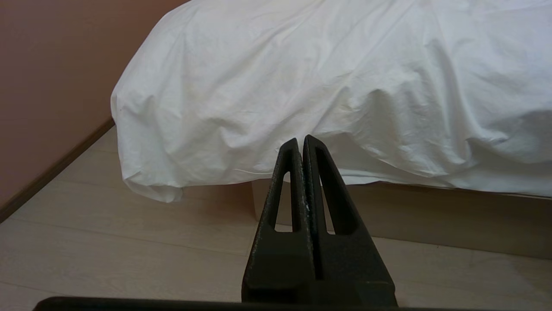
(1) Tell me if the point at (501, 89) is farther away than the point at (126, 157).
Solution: no
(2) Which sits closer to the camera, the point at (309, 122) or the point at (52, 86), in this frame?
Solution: the point at (309, 122)
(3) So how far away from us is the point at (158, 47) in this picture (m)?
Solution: 0.559 m
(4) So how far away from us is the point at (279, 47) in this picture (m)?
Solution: 0.520 m
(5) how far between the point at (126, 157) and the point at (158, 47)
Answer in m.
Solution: 0.224 m
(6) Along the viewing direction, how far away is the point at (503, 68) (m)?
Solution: 0.452 m
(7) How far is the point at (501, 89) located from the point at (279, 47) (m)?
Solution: 0.372 m
